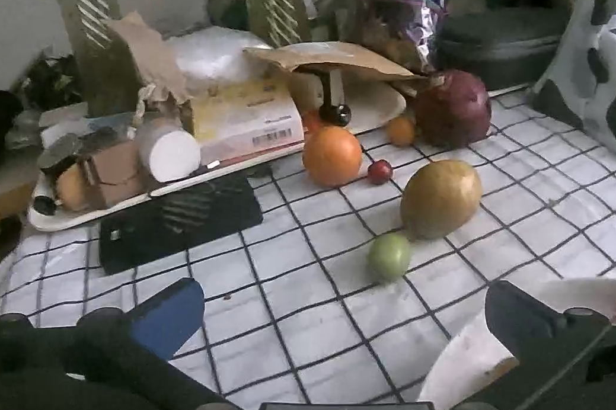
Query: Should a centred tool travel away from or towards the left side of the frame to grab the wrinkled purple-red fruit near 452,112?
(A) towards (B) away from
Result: B
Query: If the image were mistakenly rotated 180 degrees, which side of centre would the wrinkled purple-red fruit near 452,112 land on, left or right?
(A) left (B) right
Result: A
